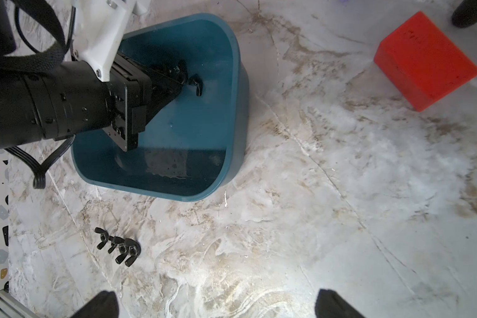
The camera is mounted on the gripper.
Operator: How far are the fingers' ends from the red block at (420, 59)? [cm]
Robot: Approximately 20.1 cm
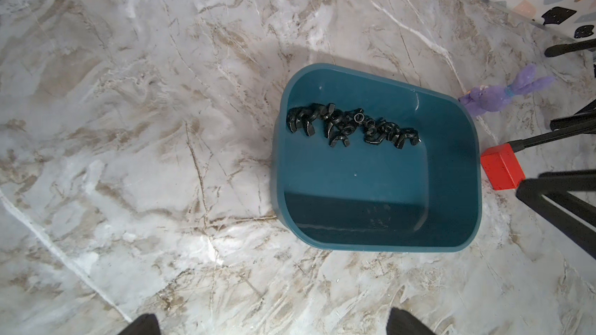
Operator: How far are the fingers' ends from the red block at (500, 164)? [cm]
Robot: Approximately 41.8 cm
